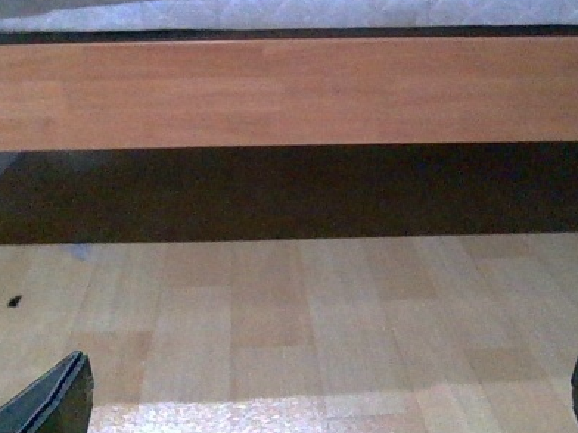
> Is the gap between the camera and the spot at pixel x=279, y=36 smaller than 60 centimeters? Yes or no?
no
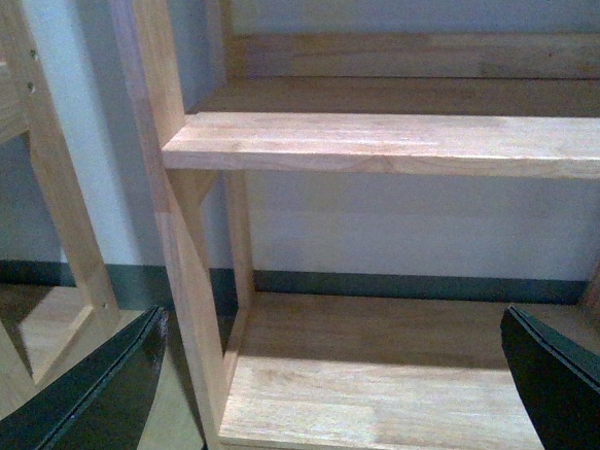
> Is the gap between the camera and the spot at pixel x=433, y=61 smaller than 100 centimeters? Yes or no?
yes
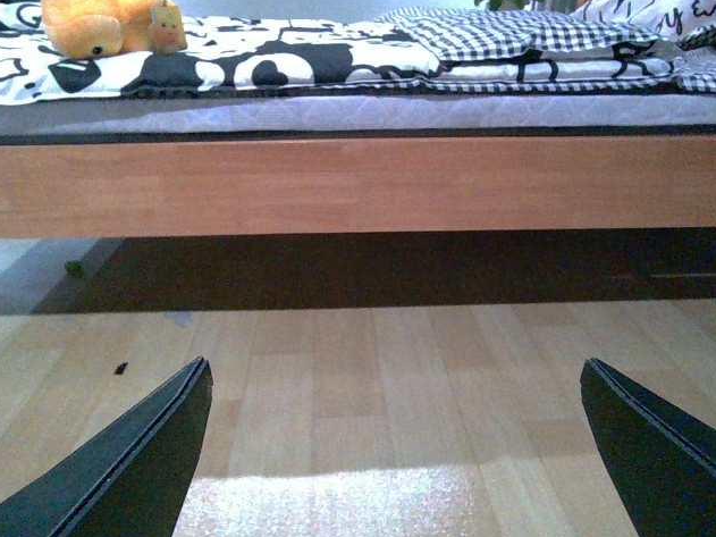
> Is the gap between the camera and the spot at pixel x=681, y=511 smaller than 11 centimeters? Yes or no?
yes
